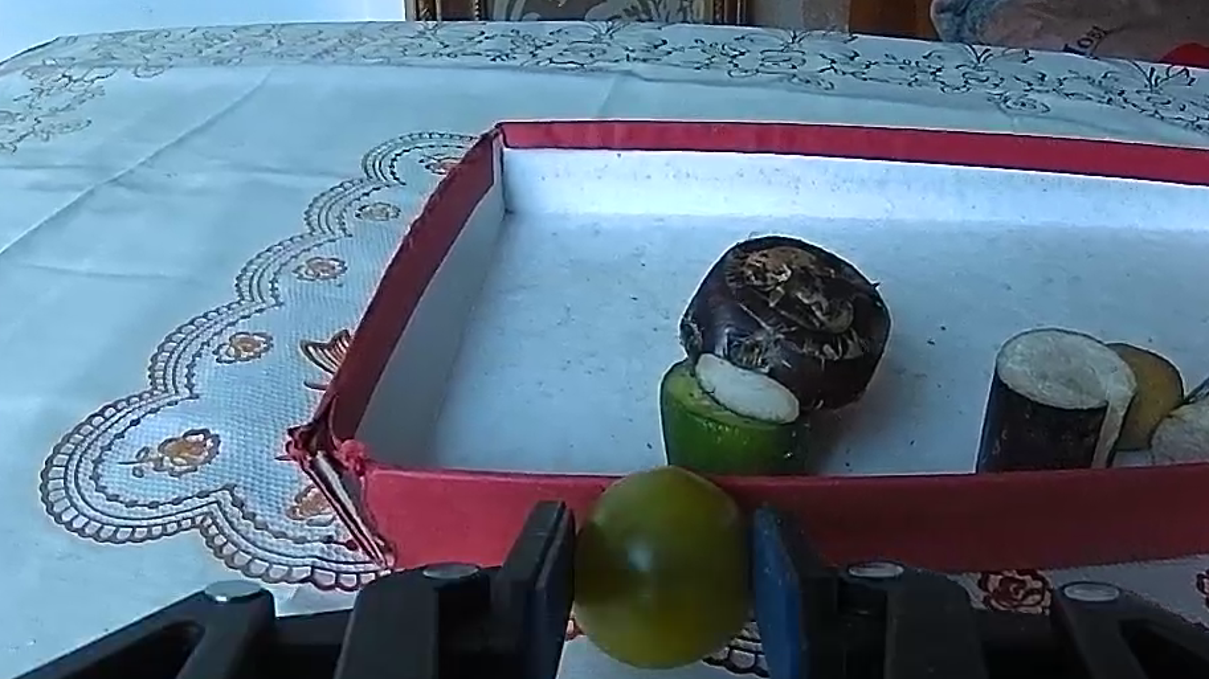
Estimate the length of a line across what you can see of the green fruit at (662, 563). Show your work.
Actual size ~ 3.2 cm
Endpoints: (662, 469), (662, 667)
Apparent size = 667 - 469 = 198 px
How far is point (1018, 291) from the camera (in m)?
0.31
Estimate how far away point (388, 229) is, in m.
0.36
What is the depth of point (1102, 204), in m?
0.36
